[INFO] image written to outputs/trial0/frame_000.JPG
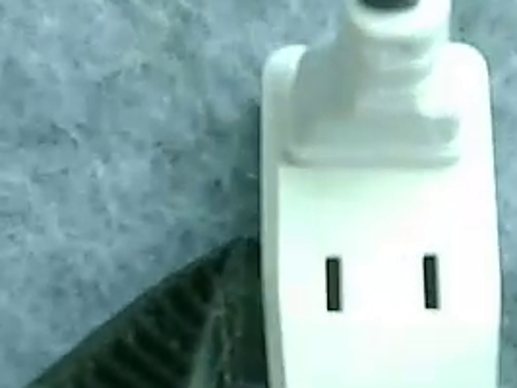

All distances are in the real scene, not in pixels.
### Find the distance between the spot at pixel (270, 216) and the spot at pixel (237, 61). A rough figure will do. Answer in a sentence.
In the real scene, the spot at pixel (270, 216) and the spot at pixel (237, 61) are separated by 3 centimeters, point to point.

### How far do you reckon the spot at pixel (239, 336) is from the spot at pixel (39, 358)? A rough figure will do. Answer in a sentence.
Measured in 3D, the distance from the spot at pixel (239, 336) to the spot at pixel (39, 358) is 3 centimeters.

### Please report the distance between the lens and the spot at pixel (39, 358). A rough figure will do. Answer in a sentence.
The distance from the camera to the spot at pixel (39, 358) is 13 centimeters.

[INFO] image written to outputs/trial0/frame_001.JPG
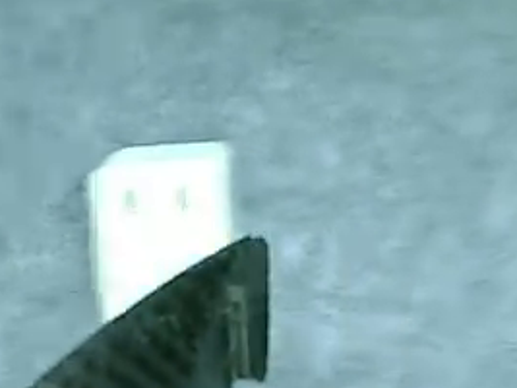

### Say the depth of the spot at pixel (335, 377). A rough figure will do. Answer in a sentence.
The spot at pixel (335, 377) has a depth from the camera of 23 centimeters.

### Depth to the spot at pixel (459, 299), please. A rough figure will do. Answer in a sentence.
The spot at pixel (459, 299) has a depth from the camera of 22 centimeters.

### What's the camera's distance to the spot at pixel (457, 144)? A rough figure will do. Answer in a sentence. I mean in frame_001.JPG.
The range from the camera to the spot at pixel (457, 144) is 21 centimeters.

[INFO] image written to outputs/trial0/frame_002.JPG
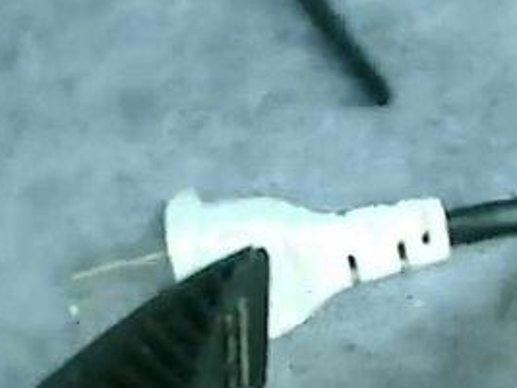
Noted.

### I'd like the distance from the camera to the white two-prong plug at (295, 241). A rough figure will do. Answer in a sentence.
The estimated depth of the white two-prong plug at (295, 241) from the camera is 13 centimeters.

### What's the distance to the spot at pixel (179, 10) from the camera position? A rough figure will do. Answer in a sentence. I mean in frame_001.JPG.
The range from the camera to the spot at pixel (179, 10) is 22 centimeters.

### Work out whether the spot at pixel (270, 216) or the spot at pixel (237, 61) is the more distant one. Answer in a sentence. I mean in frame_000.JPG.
Of the pair the spot at pixel (270, 216) and the spot at pixel (237, 61), the one farther out is the spot at pixel (237, 61).

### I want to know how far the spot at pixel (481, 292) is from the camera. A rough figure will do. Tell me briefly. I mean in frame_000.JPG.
The spot at pixel (481, 292) sits 11 centimeters from the camera.

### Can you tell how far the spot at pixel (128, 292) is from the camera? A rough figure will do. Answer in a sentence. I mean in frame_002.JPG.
Along the camera's viewing axis, the spot at pixel (128, 292) is 14 centimeters out.

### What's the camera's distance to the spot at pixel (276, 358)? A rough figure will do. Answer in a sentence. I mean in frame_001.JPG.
The spot at pixel (276, 358) lies at roughly 23 centimeters from the camera.

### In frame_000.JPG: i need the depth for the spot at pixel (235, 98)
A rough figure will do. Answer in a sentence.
The range from the camera to the spot at pixel (235, 98) is 13 centimeters.

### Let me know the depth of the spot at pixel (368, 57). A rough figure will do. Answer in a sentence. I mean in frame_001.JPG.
The spot at pixel (368, 57) appears at a camera distance of 21 centimeters.

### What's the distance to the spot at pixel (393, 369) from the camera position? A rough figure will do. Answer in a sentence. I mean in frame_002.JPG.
From the lens, the spot at pixel (393, 369) is about 14 centimeters away.

